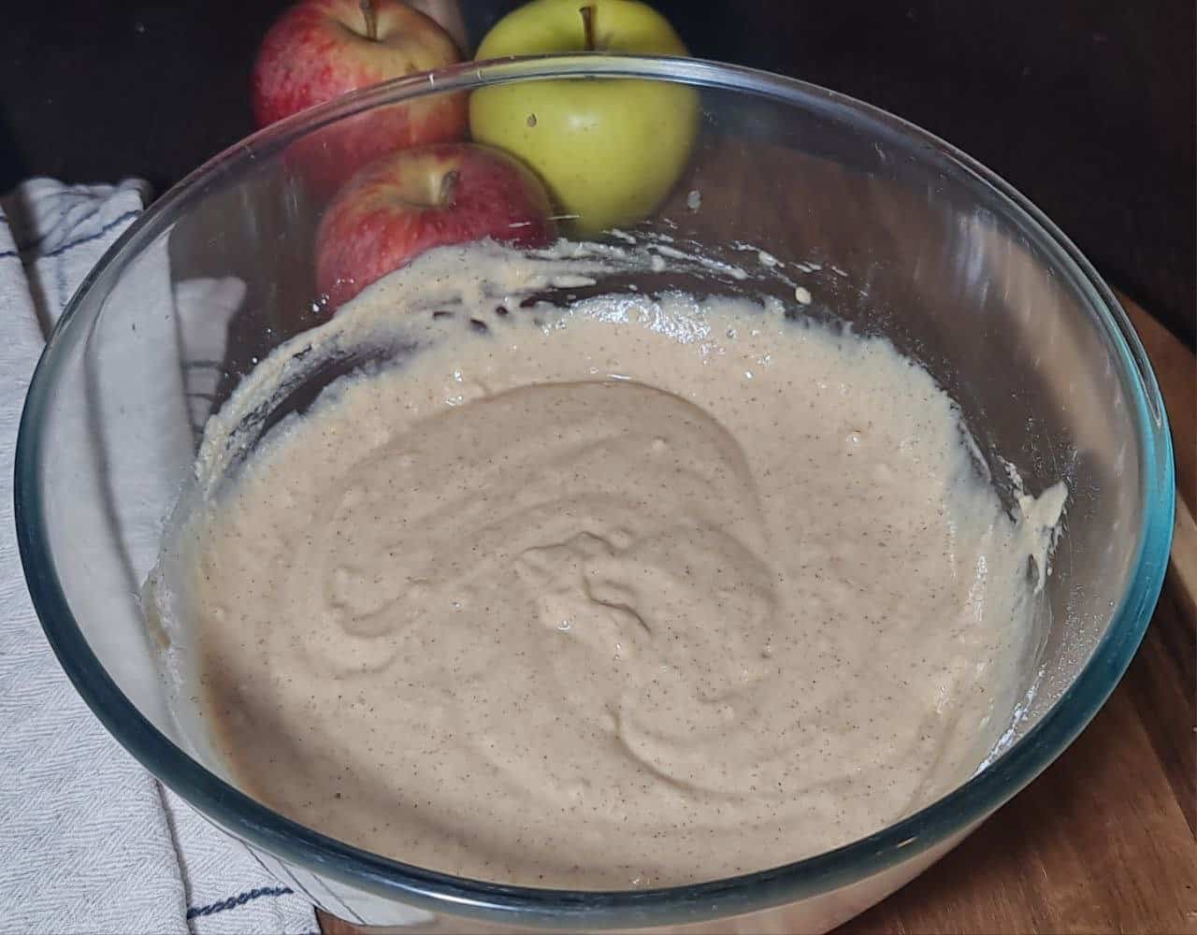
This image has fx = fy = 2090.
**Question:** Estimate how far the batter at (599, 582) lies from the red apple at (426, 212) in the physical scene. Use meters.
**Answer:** 0.121 m

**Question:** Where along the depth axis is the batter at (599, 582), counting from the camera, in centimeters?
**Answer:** 50.0 cm

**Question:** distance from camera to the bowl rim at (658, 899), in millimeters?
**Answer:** 379 mm

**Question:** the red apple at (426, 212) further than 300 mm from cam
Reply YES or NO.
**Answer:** YES

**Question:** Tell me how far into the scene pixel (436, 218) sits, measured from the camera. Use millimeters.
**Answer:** 557 mm

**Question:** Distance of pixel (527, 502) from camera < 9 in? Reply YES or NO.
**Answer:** NO

